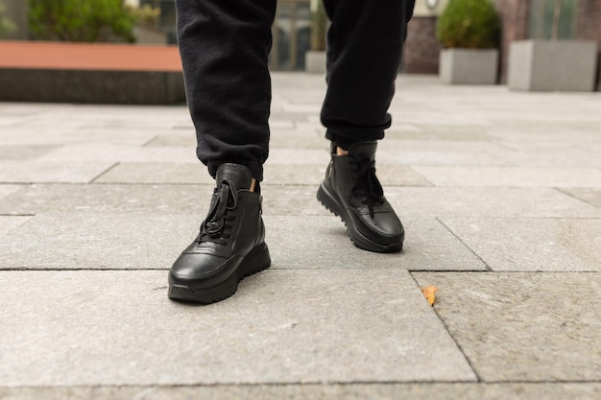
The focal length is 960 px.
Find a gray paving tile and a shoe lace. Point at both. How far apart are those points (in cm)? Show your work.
Gray paving tile: pixel (271, 174), depth: about 271.8 cm
Shoe lace: pixel (219, 216), depth: about 162.0 cm
Gap in the image plane: about 11.4 cm
Depth gap = 271.8 - 162.0 = 109.8 cm
Distance = sqrt(gap in the image plane^2 + depth gap^2) = sqrt(11.4^2 + 109.8^2) = 110.4 cm
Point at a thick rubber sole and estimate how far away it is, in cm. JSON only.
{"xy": [228, 284], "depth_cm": 156.8}
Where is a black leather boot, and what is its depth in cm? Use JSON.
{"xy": [223, 242], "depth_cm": 160.6}
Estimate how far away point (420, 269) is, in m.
1.723
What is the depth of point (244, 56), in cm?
162.2
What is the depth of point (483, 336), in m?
1.433
